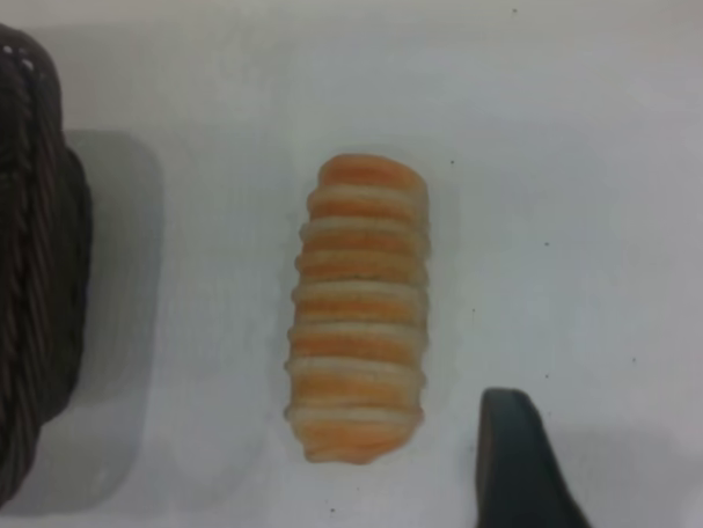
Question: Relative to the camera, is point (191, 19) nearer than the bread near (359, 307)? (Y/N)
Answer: N

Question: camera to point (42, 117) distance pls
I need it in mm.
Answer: 280 mm

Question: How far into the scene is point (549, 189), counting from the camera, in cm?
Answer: 36.4 cm

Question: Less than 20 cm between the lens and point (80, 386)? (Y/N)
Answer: N

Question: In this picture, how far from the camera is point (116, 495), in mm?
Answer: 334 mm

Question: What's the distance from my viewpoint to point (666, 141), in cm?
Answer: 36.7 cm

